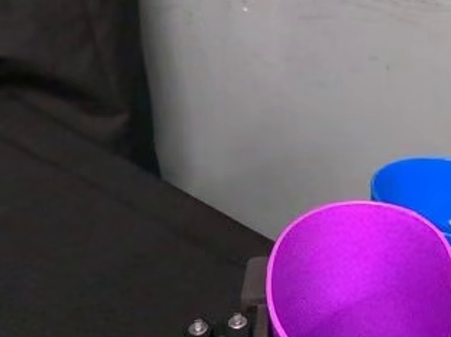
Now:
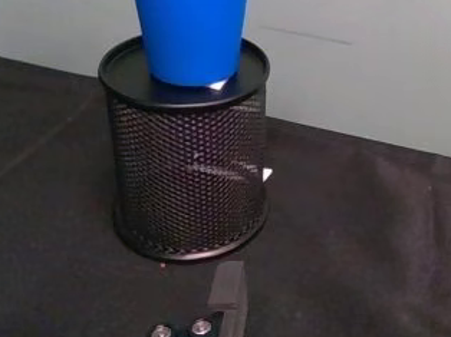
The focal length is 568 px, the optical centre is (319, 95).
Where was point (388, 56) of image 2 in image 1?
out of view
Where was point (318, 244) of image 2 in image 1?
out of view
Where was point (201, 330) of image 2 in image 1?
on the gripper
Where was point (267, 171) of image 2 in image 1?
out of view
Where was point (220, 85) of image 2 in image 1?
out of view
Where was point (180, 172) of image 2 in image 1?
out of view
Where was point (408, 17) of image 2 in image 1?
out of view
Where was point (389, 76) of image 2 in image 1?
out of view
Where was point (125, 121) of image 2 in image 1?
out of view
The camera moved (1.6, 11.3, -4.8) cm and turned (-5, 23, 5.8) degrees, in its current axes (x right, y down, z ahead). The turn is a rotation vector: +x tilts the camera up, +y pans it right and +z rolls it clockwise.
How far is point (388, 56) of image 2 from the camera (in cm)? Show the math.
In image 1: out of view, so can't triangulate
Depth ≈ 66.6 cm
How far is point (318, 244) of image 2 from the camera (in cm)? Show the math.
In image 1: out of view, so can't triangulate
Depth ≈ 31.6 cm
